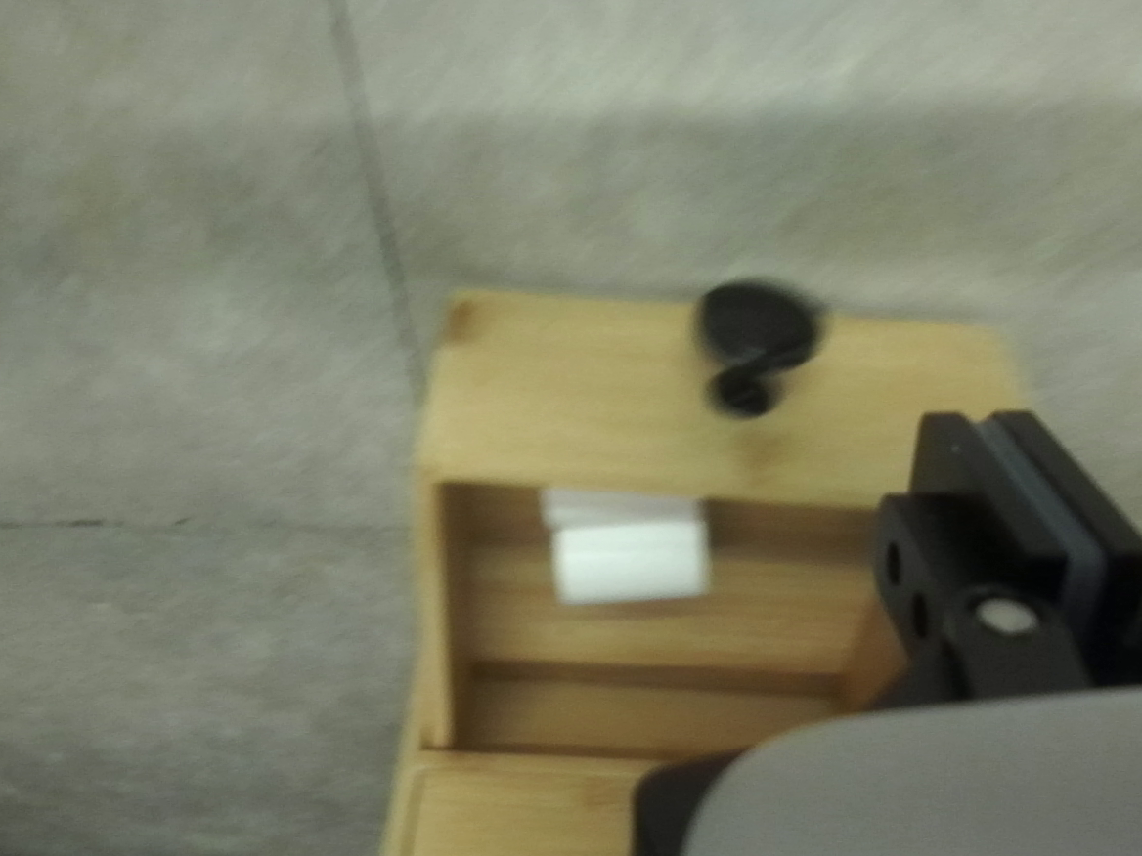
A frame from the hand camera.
the round black knob @ (758, 328) broader than 4 centimetres
Answer yes or no. -> No
Estimate how far from the lens the round black knob @ (758, 328) is. Answer in cm. Say it as you would aloud. -> Twenty-five centimetres
